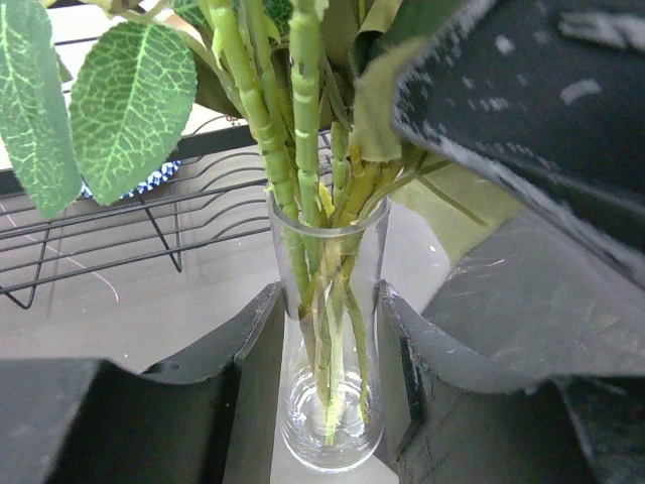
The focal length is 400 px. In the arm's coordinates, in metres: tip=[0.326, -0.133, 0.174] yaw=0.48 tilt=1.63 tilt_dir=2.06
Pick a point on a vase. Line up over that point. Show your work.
Vase: at (333, 340)
Spot straight below the gripper: (336, 433)
Error right in the picture ≈ 0.000 m
Error up in the picture ≈ -0.015 m (measured parallel to the ground, though from here the point appears above the landing spot)
Picture right, in the arm's axes = (cos(yaw), sin(yaw)) = (cos(0.48), sin(0.48)) = (0.887, 0.462)
Picture up, in the arm's axes = (-sin(yaw), cos(yaw)) = (-0.462, 0.887)
Move = error right × picture right + error up × picture up = 0.000 × (0.887, 0.462) + (-0.015) × (-0.462, 0.887) = (0.007, -0.013) m
Goal = tip + move = (0.326, -0.133) + (0.007, -0.013) = (0.333, -0.146) m
Length of the move = √(0.007² + (-0.013)²) = 0.015 m
Lined up before the move (within 0.02 m)? 0.015 < 0.02, so yes
